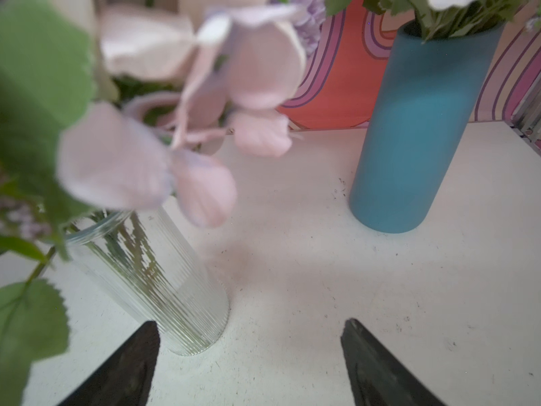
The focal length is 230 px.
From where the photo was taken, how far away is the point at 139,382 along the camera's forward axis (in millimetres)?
71

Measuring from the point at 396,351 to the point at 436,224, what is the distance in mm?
175

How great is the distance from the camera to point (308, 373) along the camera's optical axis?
0.234 meters

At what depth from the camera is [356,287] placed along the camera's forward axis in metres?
0.285

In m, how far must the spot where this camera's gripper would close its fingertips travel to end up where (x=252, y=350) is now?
0.187

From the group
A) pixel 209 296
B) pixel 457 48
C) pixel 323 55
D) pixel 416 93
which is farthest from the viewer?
pixel 323 55

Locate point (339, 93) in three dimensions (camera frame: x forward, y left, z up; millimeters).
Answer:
(494, -143, 217)

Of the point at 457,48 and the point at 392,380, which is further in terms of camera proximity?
the point at 457,48

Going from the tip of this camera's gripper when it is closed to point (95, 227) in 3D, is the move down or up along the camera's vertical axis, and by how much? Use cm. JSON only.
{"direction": "up", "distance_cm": 3.6}

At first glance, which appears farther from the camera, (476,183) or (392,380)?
(476,183)

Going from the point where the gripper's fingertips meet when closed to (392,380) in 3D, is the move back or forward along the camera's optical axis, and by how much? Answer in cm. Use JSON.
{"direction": "back", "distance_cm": 2.5}

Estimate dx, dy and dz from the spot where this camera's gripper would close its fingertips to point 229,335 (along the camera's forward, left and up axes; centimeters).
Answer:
(16.7, 3.9, -9.4)

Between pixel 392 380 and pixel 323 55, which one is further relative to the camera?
pixel 323 55

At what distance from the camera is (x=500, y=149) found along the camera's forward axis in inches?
16.49

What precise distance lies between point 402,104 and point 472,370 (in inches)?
9.44

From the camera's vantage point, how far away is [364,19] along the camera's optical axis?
411mm

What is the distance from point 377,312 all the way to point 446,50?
23.8 cm

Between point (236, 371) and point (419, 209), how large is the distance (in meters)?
0.273

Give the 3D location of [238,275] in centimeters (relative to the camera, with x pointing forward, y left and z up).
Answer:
(30.6, 4.5, -9.3)

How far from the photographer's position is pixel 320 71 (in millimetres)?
470

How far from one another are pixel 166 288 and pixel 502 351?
1.044 feet

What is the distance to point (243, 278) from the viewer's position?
0.303 metres

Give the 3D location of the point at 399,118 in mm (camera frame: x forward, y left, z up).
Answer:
(230, -122, 76)

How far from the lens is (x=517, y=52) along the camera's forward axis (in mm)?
423

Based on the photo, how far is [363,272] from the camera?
297mm

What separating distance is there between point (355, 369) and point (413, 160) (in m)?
0.218

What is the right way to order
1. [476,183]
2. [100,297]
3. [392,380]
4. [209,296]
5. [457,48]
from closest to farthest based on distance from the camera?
[392,380]
[457,48]
[209,296]
[100,297]
[476,183]
